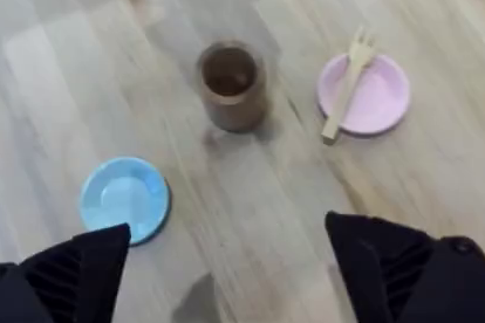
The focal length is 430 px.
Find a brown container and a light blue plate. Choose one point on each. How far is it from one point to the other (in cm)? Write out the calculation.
Brown container: pixel (232, 75), depth ≈ 39.0 cm
Light blue plate: pixel (124, 197), depth ≈ 38.3 cm
Offset across the image ≈ 14.7 cm
Depth offset = 39.0 − 38.3 = 0.7 cm
Total distance = √(offset across the image² + depth offset²) = √(14.7² + 0.7²) = 14.7 cm
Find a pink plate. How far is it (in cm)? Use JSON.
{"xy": [380, 102], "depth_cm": 37.9}
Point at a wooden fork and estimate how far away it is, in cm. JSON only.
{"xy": [362, 52], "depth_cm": 38.0}
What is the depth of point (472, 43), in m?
0.39
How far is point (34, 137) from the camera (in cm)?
40.9
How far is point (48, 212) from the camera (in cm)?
39.0
